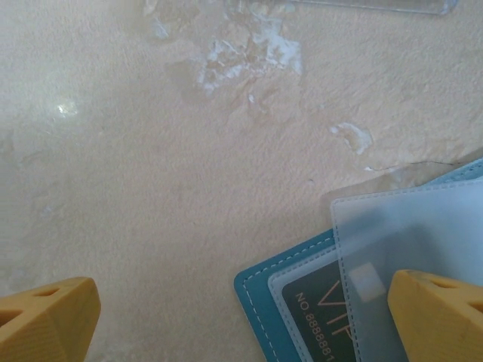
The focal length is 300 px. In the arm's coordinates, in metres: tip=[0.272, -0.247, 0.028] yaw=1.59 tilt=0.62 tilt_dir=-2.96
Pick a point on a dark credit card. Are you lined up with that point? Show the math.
Dark credit card: at (314, 297)
Going straight down, the gripper lands at: (244, 280)
Offset right in the image ≈ 0.024 m
Offset up in the image ≈ -0.004 m
Image right, in the arm's axes = (cos(yaw), sin(yaw)) = (cos(1.59), sin(1.59)) = (-0.019, 1.000)
Image up, in the arm's axes = (-sin(yaw), cos(yaw)) = (-1.000, -0.019)
Move = offset right × image right + offset up × image up = 0.024 × (-0.019, 1.000) + (-0.004) × (-1.000, -0.019) = (0.004, 0.024) m
Target = tip + move = (0.272, -0.247) + (0.004, 0.024) = (0.276, -0.223) m
Distance to move = √(0.004² + 0.024²) = 0.024 m
Lined up (within 0.02 m)? 0.024 ≥ 0.02, so no
